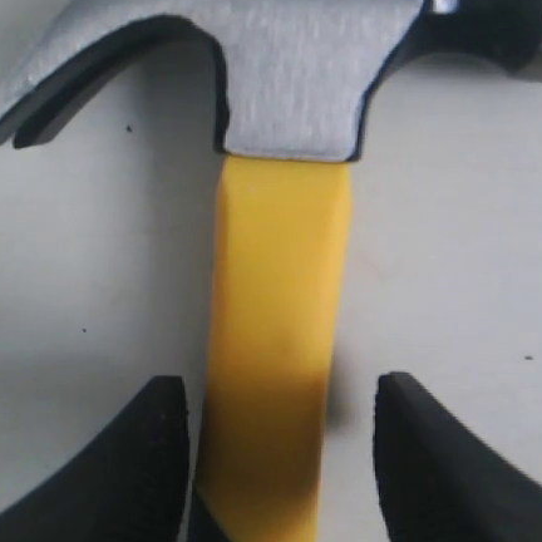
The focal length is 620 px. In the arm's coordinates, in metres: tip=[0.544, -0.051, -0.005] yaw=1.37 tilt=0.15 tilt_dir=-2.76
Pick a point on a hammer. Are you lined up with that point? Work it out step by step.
Hammer: pixel (274, 346)
Where the gripper would land: (283, 421)
Offset right in the image ≈ -0.002 m
Offset up in the image ≈ 0.018 m
Image right, in the arm's axes = (cos(yaw), sin(yaw)) = (cos(1.37), sin(1.37)) = (0.199, 0.980)
Image up, in the arm's axes = (-sin(yaw), cos(yaw)) = (-0.980, 0.199)
Move = offset right × image right + offset up × image up = -0.002 × (0.199, 0.980) + 0.018 × (-0.980, 0.199) = (-0.018, 0.002) m
Target = tip + move = (0.544, -0.051) + (-0.018, 0.002) = (0.526, -0.049) m
Length of the move = √((-0.018)² + 0.002²) = 0.018 m
Lined up (within 0.02 m)? 0.018 < 0.02, so yes
